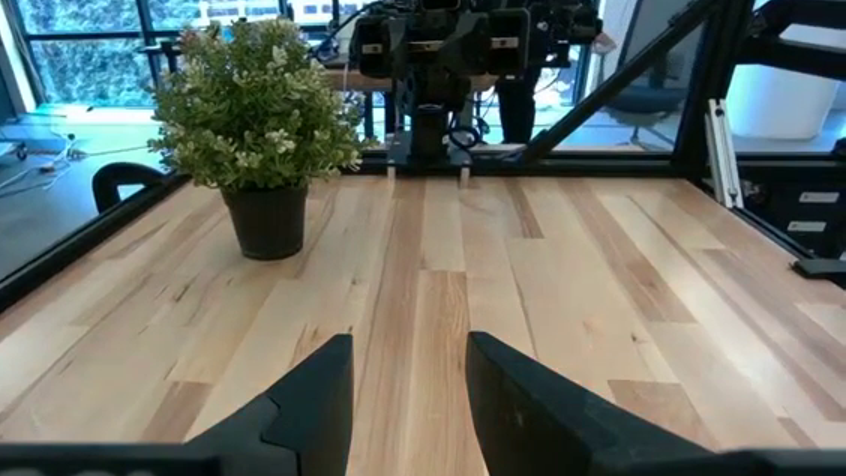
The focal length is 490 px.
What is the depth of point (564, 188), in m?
0.66
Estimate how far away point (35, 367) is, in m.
0.35
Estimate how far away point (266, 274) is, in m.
0.47
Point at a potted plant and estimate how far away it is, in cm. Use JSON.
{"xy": [257, 132], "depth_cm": 40.5}
